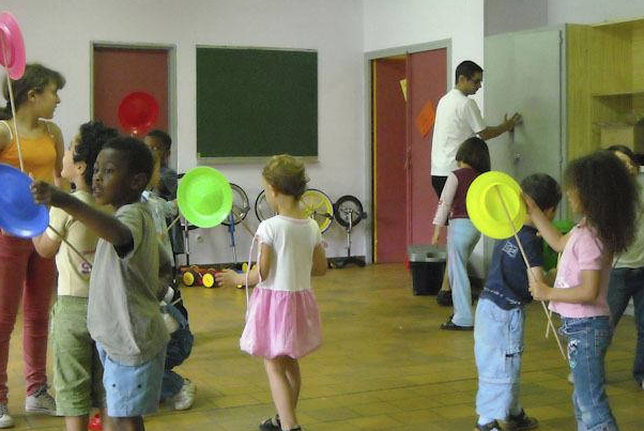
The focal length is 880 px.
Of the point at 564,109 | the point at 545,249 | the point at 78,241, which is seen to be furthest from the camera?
the point at 564,109

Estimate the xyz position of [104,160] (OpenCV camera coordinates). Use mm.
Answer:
(-682, -171, 2770)

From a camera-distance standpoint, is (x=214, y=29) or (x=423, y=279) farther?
(x=214, y=29)

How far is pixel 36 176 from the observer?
414 centimetres

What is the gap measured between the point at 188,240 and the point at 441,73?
318 cm

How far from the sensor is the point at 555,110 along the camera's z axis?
733 cm

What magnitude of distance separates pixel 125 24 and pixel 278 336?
6306 millimetres

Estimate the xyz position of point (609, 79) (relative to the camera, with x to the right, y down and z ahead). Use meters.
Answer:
(2.43, -1.15, 7.49)

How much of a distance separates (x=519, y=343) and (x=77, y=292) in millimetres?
1811

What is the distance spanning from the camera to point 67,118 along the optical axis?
8.91 m

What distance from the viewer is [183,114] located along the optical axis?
31.1ft

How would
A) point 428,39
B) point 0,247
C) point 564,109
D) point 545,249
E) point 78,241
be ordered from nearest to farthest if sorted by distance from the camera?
point 78,241
point 0,247
point 545,249
point 564,109
point 428,39

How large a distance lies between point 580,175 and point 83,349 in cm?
193

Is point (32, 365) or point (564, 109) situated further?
point (564, 109)

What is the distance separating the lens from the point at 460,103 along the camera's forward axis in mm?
7343

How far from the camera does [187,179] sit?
3977 mm

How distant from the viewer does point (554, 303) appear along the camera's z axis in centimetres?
336

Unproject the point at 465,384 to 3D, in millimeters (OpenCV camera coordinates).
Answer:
(790, 928, 4857)

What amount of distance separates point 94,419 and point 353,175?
21.5 ft

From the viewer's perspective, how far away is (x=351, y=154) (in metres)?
10.4

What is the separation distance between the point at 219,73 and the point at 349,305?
3390 mm

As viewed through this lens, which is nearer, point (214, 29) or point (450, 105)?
point (450, 105)

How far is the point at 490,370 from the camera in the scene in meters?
3.73
